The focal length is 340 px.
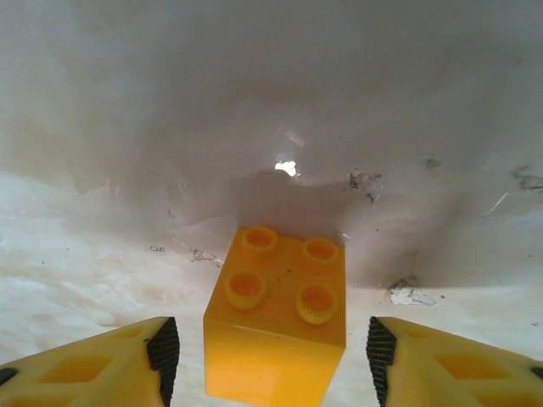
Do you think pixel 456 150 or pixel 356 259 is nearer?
pixel 456 150

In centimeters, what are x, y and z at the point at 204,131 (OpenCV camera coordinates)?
(-1.6, -1.8, 8.1)

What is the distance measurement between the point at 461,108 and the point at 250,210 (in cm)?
5.5

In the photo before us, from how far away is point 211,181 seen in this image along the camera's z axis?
3.51 inches

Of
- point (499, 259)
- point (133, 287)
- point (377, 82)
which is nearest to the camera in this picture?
point (377, 82)

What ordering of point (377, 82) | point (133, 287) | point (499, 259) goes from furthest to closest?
point (133, 287) → point (499, 259) → point (377, 82)

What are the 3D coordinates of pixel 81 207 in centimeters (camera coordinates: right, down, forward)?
(-5.9, 0.0, 10.3)

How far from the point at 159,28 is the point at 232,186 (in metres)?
0.040

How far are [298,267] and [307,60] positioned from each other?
4.8 cm

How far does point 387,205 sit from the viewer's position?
3.33 inches

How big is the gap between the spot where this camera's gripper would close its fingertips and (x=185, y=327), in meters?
0.055

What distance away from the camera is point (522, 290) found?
0.094 m

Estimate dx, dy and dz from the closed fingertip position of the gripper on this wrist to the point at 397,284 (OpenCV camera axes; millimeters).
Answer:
(37, -12, 7)

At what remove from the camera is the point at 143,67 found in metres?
0.074

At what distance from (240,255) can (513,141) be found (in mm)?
67

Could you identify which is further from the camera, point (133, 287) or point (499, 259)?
point (133, 287)

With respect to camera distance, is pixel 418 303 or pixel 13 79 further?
pixel 418 303

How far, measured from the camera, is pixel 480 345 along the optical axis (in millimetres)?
72

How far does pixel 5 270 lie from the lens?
13.1cm

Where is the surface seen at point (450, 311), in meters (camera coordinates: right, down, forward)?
(0.056, 0.033, 0.103)

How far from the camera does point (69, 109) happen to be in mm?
83

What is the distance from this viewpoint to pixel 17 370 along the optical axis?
0.062 m

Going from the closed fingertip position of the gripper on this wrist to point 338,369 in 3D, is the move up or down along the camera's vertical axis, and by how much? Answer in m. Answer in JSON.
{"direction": "down", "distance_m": 0.030}

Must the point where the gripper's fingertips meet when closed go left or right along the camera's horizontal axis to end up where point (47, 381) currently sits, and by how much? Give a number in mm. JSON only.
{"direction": "left", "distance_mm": 42}

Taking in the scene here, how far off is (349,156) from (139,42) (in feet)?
0.172

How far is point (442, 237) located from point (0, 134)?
12.3cm

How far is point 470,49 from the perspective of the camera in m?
0.061
